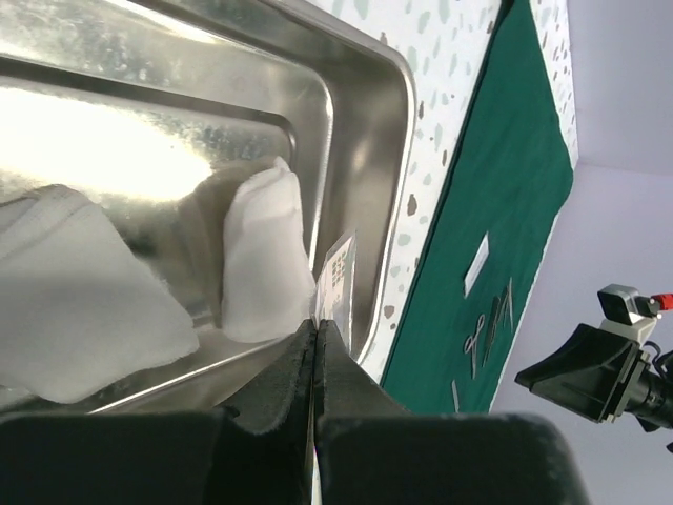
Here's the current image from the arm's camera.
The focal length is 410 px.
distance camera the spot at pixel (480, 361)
670mm
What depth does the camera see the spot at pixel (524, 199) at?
596mm
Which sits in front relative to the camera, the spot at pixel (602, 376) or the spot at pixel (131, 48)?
the spot at pixel (131, 48)
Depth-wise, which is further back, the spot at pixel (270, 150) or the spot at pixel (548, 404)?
the spot at pixel (548, 404)
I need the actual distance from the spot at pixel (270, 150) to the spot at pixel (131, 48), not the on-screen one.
70mm
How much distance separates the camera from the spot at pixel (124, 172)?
138mm
